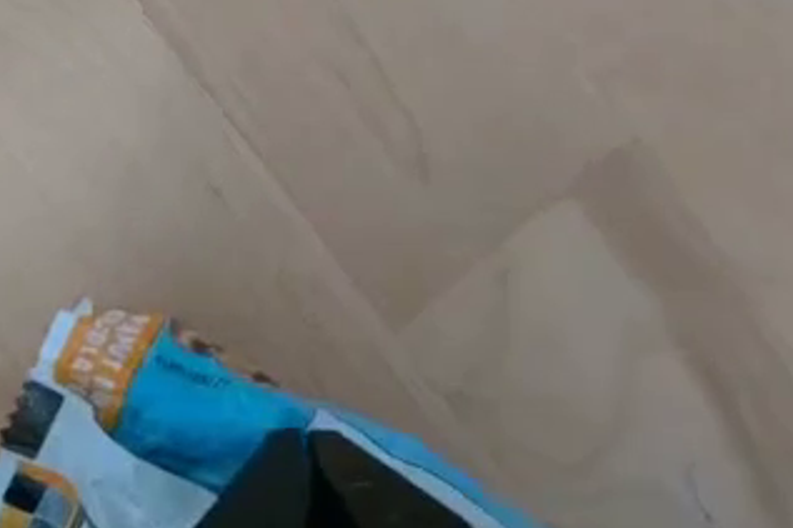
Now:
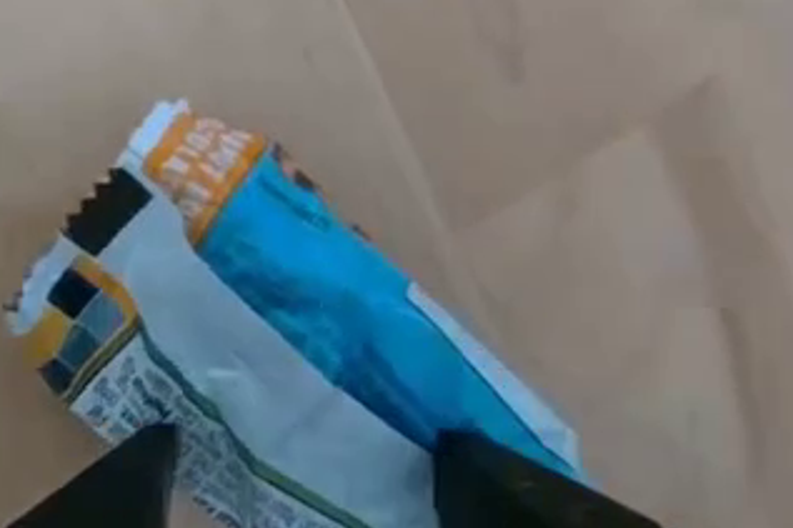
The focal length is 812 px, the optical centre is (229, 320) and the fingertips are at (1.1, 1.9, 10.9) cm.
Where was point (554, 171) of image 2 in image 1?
[482, 253]
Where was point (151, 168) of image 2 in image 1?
[62, 372]
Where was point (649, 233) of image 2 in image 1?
[594, 293]
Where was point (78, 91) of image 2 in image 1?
[22, 268]
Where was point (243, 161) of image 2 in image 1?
[141, 344]
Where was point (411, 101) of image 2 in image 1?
[327, 219]
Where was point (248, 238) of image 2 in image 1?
[155, 415]
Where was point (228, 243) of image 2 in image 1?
[138, 424]
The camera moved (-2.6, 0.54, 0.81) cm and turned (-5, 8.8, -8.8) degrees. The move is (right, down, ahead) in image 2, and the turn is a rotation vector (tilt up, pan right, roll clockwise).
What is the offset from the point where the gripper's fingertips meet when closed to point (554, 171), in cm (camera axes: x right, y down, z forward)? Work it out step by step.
In image 1: (482, 253)
Lens distortion: small
Without the rotation = (482, 253) rotated by (5, -8.8, 8.8) degrees = (365, 214)
Disparity in x = 365 - 554 = -189 px
Pixels from centre = 365 - 229 = 136 px
Depth = (focal length · move right - pixels from centre · move ahead) / disparity = (812 · (-2.6) - 136 · 0.81) / (-189) = (-2111.2 - 110.16) / (-189) = -2221.36 / (-189) = 11.8 cm
Right of the camera = (x - centre x) · depth / focal length = (554 - 229) · 11.8 / 812 = 4.7 cm
Down from the camera = (y - centre y) · depth / focal length = (171 - 320) · 11.8 / 812 = -2.2 cm
From the fingertips = (right, down, depth) - fingertips = (4.7, -2.2, 11.8) - (1.1, 1.9, 10.9) = (3.6, -4.1, 0.9) cm
Would closing now pinch that exact spot? no
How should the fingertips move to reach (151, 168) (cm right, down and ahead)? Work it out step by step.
In image 1: (62, 372)
Lens distortion: small
Without the rotation = (62, 372) rotated by (5, -8.8, 8.8) degrees = (-74, 265)
Disparity in x = -74 - 151 = -225 px
Pixels from centre = -74 - 229 = -303 px
Depth = (focal length · move right - pixels from centre · move ahead) / disparity = (812 · (-2.6) - (-303) · 0.81) / (-225) = (-2111.2 - (-245.43)) / (-225) = -1865.77 / (-225) = 8.3 cm
Right of the camera = (x - centre x) · depth / focal length = (151 - 229) · 8.3 / 812 = -0.8 cm
Down from the camera = (y - centre y) · depth / focal length = (168 - 320) · 8.3 / 812 = -1.6 cm
From the fingertips = (right, down, depth) - fingertips = (-0.8, -1.6, 8.3) - (1.1, 1.9, 10.9) = (-1.9, -3.5, -2.6) cm
Would closing now pinch that exact spot? no
